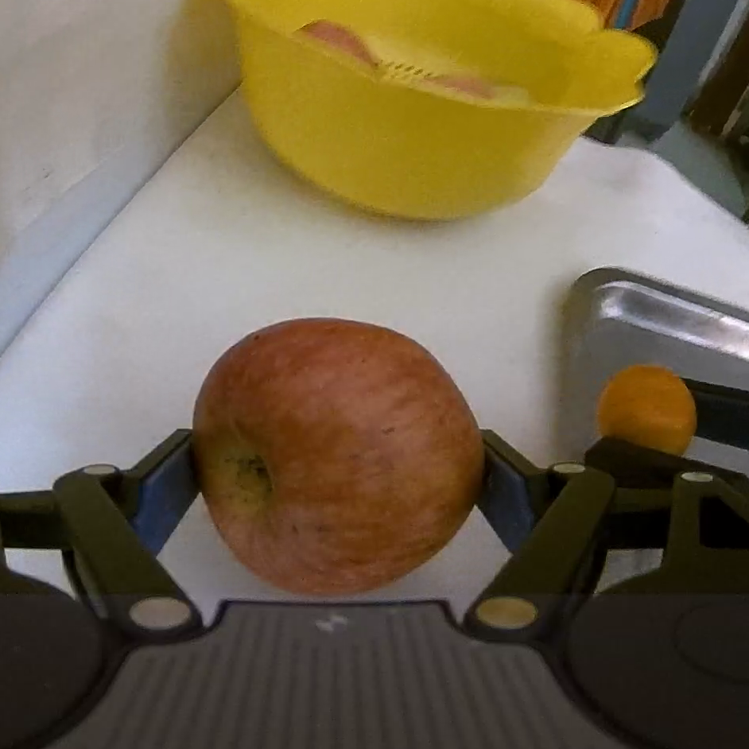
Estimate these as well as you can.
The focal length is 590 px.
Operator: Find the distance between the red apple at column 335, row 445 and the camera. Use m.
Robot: 0.112
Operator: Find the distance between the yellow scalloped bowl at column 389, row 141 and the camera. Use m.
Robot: 0.218
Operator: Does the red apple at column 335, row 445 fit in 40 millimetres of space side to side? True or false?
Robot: false
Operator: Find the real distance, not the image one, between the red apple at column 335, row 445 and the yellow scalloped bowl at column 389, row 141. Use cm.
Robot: 14.0
